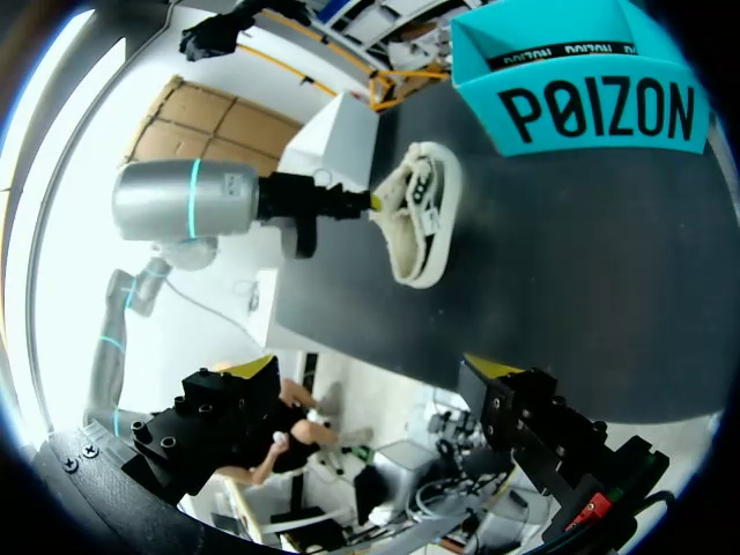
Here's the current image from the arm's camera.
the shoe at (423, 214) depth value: 33 cm
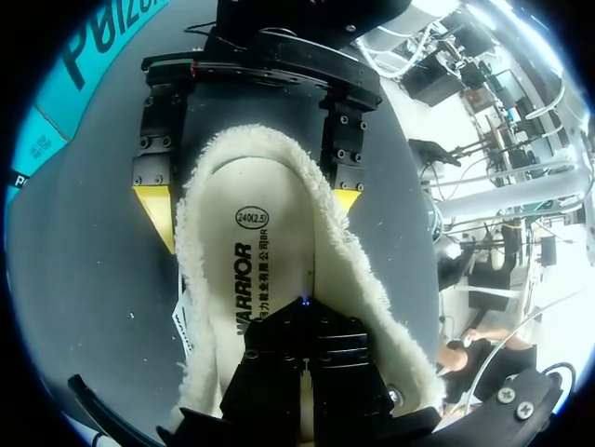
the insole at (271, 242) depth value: 10 cm
